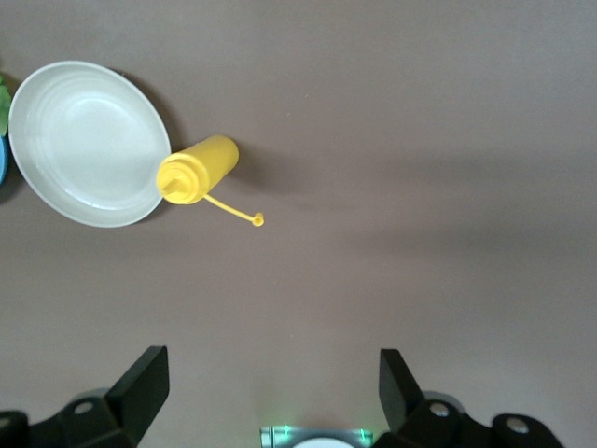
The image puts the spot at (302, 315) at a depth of 538 mm.
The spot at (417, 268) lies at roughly 498 mm from the camera.
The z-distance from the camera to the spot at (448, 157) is 439 mm.
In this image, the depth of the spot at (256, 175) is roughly 461 mm.
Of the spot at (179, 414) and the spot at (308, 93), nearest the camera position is the spot at (308, 93).
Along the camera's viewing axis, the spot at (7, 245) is 521 mm out.
